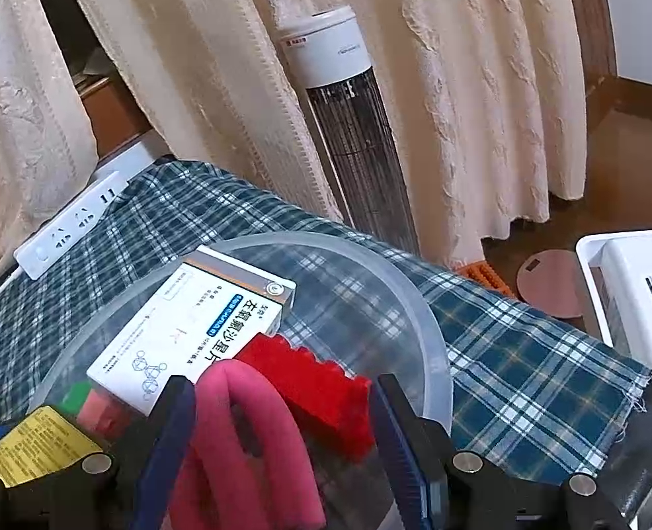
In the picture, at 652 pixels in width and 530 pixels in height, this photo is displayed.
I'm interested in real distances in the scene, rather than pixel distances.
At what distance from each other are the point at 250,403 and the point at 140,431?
5.5 centimetres

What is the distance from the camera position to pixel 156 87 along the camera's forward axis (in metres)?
0.52

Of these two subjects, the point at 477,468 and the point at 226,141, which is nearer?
the point at 477,468

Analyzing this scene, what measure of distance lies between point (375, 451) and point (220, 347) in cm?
8.3

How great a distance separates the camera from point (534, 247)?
1.18 meters

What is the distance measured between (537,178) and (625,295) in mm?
915

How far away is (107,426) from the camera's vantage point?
0.16 metres

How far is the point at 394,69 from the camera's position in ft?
2.40

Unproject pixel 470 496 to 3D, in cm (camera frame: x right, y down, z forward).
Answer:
(3.0, 4.5, 6.8)

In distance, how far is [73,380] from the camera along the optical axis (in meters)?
0.21

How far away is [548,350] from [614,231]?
51.40 inches

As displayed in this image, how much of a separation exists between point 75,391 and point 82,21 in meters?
0.54

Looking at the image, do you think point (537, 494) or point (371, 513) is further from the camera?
point (371, 513)

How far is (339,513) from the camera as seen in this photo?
5.19 inches

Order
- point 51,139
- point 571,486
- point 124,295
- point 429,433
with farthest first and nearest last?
point 51,139 → point 124,295 → point 429,433 → point 571,486

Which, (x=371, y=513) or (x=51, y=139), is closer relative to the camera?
(x=371, y=513)

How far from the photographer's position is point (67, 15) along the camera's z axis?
41.4 centimetres

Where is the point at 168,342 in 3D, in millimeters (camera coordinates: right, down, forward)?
(-73, 36, 179)

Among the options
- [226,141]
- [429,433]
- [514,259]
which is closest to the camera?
[429,433]

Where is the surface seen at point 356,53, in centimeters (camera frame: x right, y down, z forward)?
(4.8, -29.6, 52.0)

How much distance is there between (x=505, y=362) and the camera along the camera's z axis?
0.15 meters

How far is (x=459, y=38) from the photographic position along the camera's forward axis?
786mm

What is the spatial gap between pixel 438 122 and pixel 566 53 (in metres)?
0.60
